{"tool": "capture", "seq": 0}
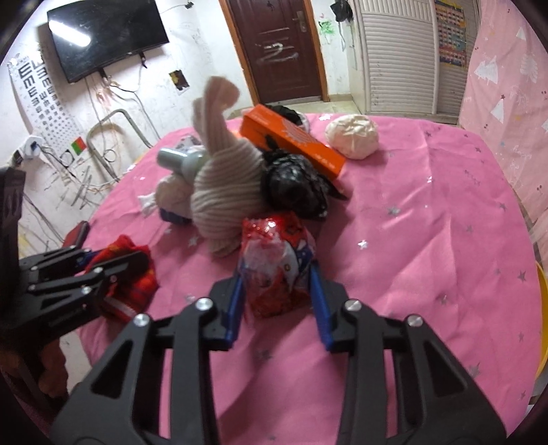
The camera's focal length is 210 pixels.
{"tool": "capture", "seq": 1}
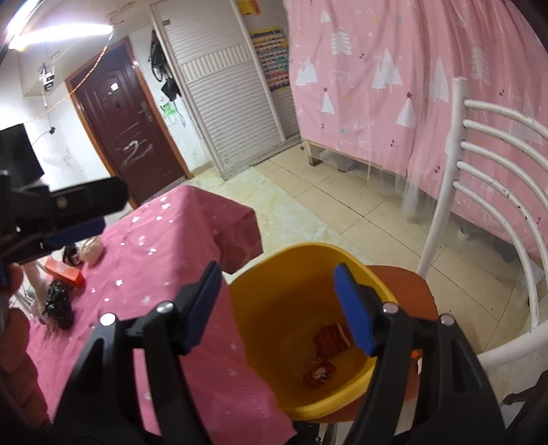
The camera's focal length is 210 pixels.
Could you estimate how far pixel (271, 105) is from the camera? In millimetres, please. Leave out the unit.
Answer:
1875
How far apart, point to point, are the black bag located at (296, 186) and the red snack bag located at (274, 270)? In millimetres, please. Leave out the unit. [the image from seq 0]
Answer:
50
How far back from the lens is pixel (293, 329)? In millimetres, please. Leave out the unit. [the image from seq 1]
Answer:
393
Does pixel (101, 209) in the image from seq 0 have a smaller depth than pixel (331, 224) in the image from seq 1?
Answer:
yep
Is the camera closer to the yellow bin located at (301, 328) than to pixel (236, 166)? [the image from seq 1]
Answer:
yep
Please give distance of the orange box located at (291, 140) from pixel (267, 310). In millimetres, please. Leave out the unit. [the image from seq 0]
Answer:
123
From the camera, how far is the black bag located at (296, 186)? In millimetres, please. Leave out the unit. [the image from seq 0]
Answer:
123
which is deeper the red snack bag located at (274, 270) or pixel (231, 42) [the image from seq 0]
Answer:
pixel (231, 42)
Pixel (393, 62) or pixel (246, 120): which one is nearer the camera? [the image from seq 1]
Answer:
pixel (393, 62)
